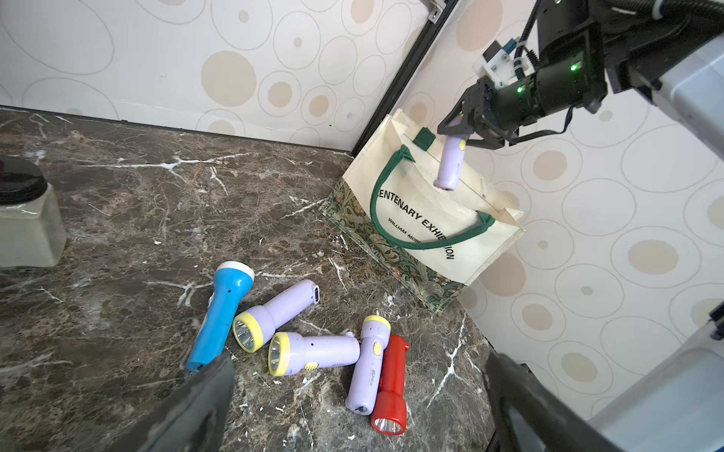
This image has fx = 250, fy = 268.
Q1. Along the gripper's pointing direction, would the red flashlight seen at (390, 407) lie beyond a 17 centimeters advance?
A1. Nope.

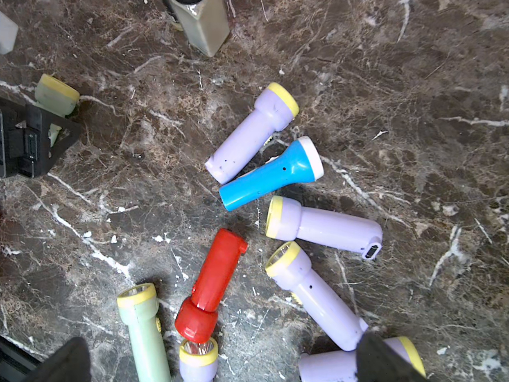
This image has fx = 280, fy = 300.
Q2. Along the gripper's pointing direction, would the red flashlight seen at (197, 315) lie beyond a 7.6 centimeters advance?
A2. Yep.

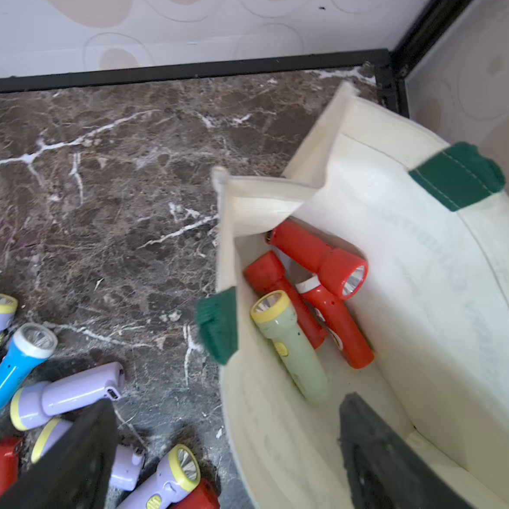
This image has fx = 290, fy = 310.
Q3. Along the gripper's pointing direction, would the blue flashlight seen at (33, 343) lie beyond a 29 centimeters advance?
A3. Nope.

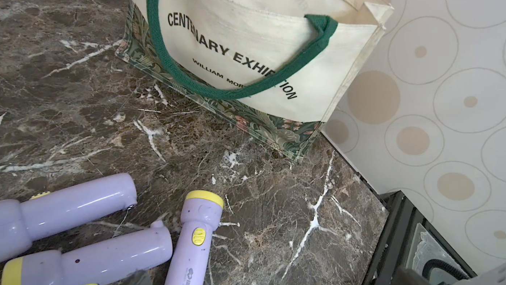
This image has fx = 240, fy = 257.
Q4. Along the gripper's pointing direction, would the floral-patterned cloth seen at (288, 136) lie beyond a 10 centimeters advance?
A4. Yep.

